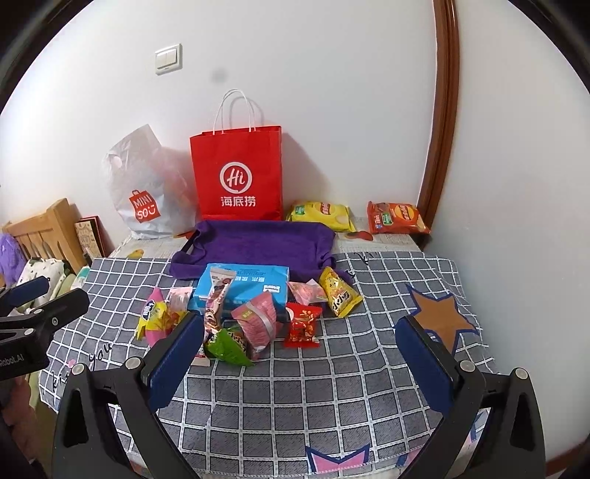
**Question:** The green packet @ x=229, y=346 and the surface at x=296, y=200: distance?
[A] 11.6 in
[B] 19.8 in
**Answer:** [B]

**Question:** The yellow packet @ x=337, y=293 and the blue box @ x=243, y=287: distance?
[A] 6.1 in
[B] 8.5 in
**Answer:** [A]

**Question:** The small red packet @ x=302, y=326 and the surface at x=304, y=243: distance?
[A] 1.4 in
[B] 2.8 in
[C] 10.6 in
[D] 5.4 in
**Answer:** [C]

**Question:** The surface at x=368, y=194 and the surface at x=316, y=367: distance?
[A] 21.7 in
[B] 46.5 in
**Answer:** [A]

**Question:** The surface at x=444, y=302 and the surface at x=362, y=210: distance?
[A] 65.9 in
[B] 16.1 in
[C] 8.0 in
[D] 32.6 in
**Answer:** [B]

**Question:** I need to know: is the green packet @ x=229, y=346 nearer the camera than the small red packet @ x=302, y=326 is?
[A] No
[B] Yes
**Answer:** [B]

